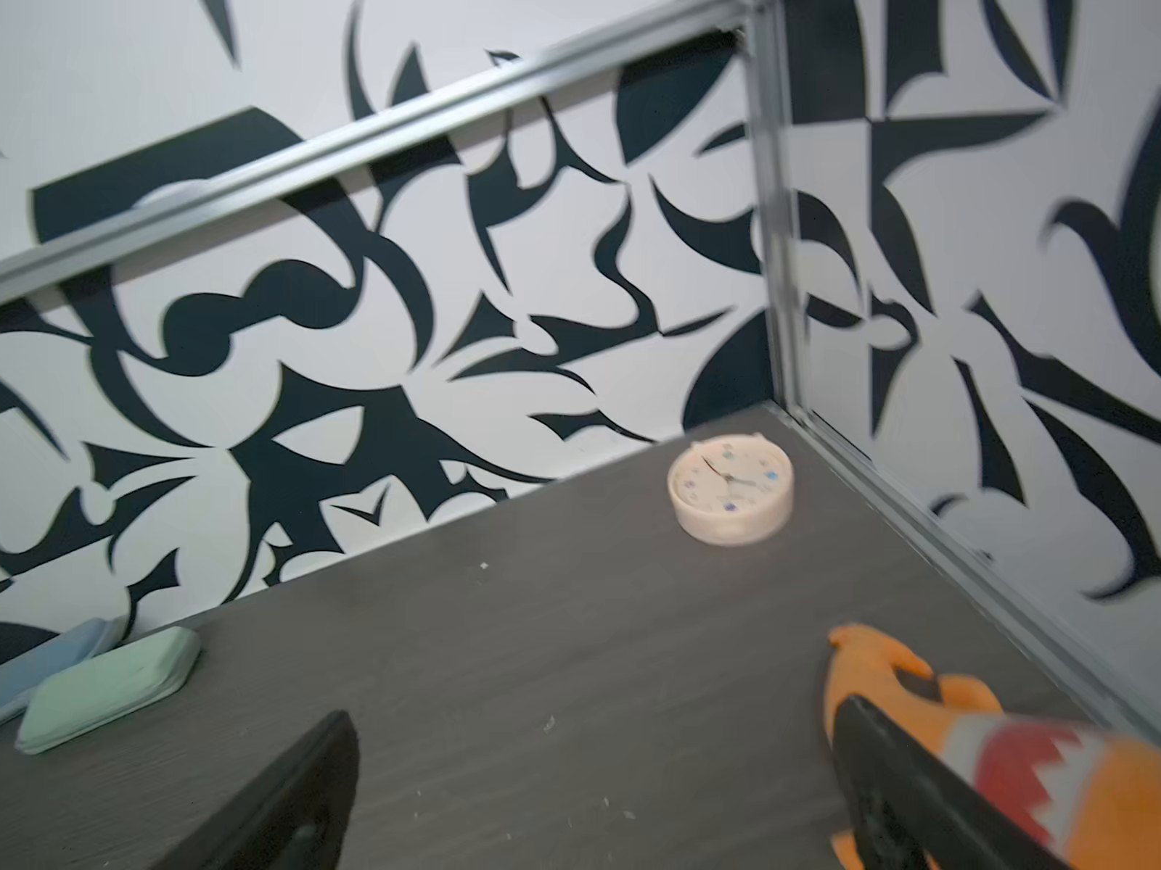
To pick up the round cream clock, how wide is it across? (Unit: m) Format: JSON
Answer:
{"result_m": 0.122}
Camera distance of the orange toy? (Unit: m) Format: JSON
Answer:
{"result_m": 0.197}
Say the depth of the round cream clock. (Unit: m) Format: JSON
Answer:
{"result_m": 0.492}
